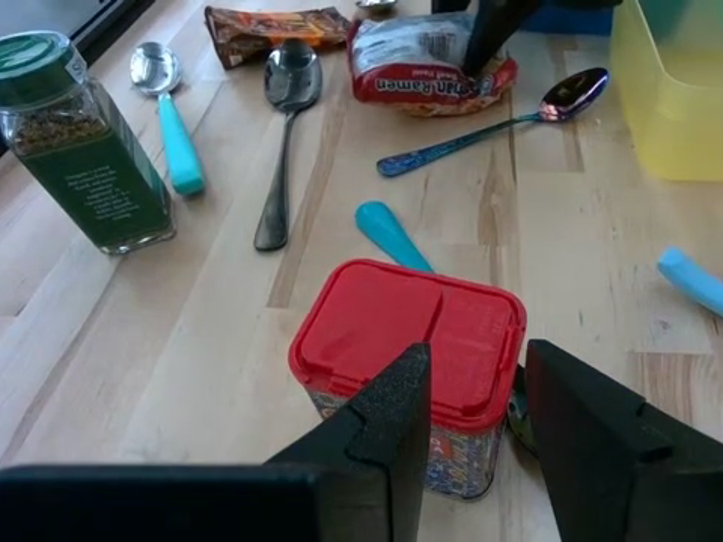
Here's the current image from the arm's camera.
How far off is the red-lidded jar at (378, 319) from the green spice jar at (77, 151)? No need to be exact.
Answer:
Roughly 187 mm in a straight line.
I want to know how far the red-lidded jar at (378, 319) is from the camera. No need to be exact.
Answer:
Roughly 147 mm from the viewpoint.
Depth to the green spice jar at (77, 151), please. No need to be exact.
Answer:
228 mm, roughly.
